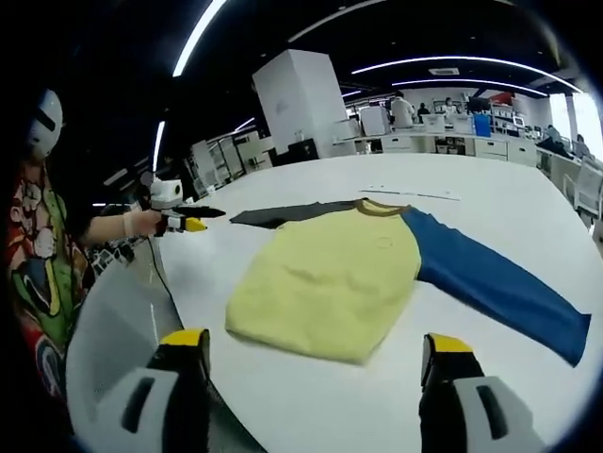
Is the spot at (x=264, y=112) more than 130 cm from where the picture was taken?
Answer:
yes
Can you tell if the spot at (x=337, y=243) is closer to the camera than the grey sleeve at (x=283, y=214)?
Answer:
yes
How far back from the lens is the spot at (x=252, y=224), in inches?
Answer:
approximately 22.5 in
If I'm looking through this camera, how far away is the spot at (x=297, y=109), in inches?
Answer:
approximately 100.6 in
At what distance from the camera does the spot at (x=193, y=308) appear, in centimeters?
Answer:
approximately 31.8 cm
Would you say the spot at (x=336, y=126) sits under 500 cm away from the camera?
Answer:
yes
